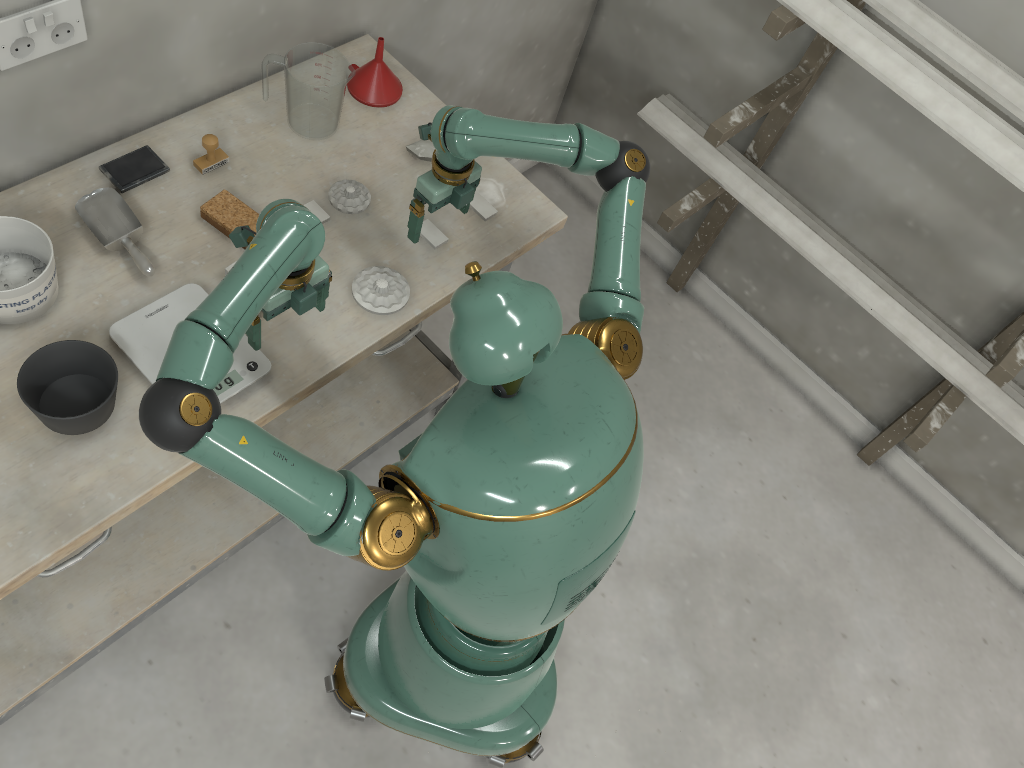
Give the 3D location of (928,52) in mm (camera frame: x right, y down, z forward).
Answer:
(944, -751, 2111)

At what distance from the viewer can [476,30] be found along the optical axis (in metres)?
2.337

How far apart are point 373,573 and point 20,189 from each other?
1185 mm

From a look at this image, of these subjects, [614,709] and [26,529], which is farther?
[614,709]

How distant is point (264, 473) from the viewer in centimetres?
113.4

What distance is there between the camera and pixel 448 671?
1.709 m

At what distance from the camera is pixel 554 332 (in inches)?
48.00

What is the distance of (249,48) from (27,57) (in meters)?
0.452

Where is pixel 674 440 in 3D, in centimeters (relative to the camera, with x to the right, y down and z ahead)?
(47.6, 16.6, 272.9)

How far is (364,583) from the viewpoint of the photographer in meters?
2.299

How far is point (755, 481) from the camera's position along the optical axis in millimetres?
2720

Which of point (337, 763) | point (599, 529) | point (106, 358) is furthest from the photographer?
point (337, 763)

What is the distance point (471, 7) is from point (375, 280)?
936mm

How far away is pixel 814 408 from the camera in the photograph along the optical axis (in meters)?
2.912

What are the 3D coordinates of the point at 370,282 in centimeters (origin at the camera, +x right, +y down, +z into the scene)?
(-25.3, -18.1, 166.4)

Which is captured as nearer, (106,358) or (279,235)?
(279,235)

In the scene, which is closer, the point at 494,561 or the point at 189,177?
the point at 494,561

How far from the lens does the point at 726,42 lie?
2.464 m

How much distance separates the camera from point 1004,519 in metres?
2.655

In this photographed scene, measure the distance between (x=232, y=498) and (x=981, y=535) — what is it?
2.108 m

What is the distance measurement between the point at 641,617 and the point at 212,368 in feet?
5.296

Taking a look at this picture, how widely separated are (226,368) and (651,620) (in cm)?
161.0

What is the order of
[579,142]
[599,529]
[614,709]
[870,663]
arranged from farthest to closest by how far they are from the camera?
1. [870,663]
2. [614,709]
3. [579,142]
4. [599,529]
